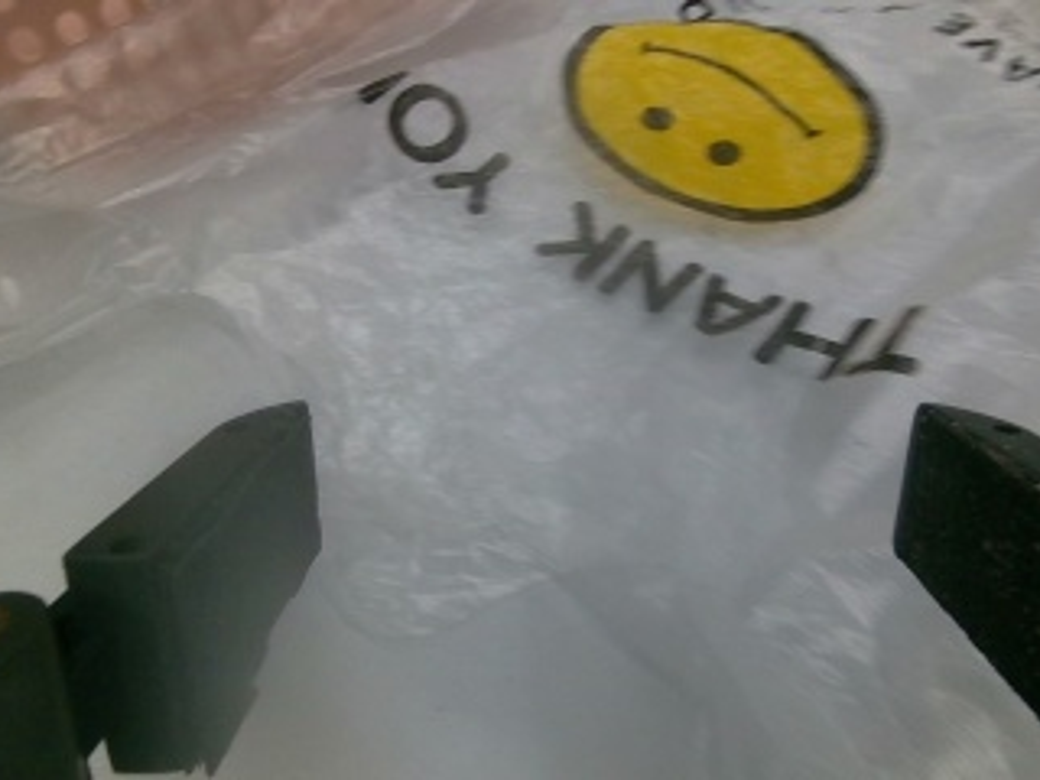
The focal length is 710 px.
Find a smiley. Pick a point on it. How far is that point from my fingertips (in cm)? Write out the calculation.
Where the fingertips would meet: at (597, 430), depth ≈ 11.2 cm
Smiley: at (723, 112), depth ≈ 25.5 cm
Forward = object depth − fingertip depth = 25.5 − 11.2 = 14.3 cm
Right of the fingertips ≈ 5.7 cm
Down from the fingertips ≈ -10.7 cm
Distance = √(forward² + right² + down²) = √(14.3² + 5.7² + (-10.7)²) = 18.7 cm
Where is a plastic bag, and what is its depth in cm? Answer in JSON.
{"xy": [622, 349], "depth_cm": 20.6}
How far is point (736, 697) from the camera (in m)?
0.15
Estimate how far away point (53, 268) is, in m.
0.23
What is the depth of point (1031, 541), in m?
0.07
